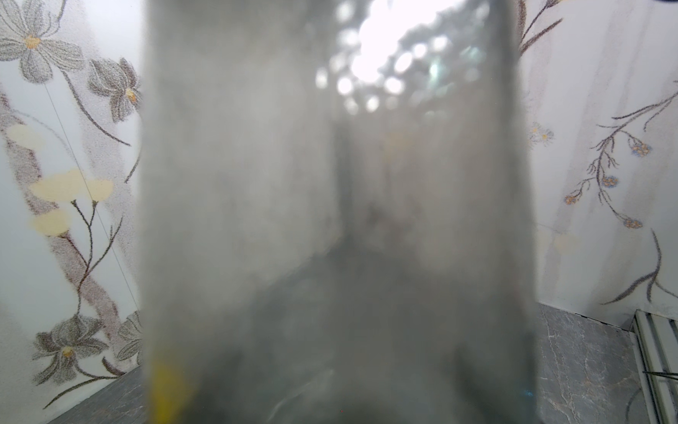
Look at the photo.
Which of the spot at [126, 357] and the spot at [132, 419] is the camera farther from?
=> The spot at [126, 357], by depth.
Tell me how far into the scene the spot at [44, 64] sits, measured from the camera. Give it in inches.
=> 15.1 inches or so.
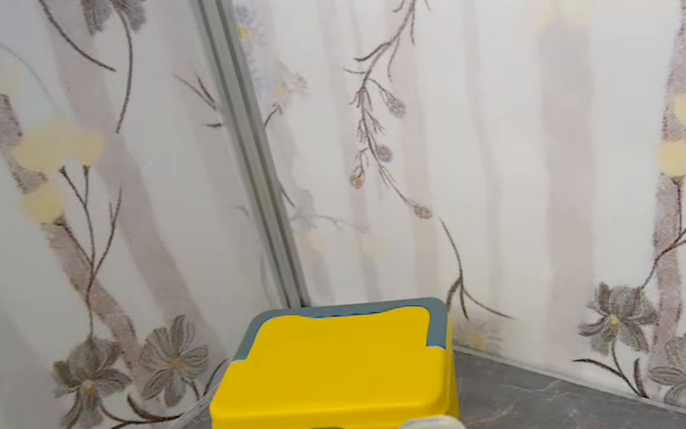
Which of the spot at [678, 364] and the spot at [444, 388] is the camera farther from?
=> The spot at [678, 364], by depth.
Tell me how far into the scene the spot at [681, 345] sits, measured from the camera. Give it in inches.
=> 23.3 inches or so.
